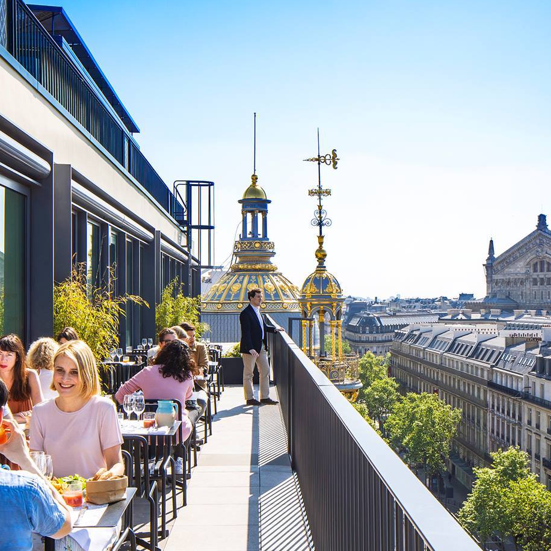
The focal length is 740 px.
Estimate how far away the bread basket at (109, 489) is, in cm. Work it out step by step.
Endpoints: (85, 493), (127, 487)
Physical size ≈ 21.6 cm
Size in the image = √((127 − 85)² + (493 − 487)²) = 42 px
Depth = focal length × physical size / size in the image = 740 × 21.6 / 42 = 380.6 cm
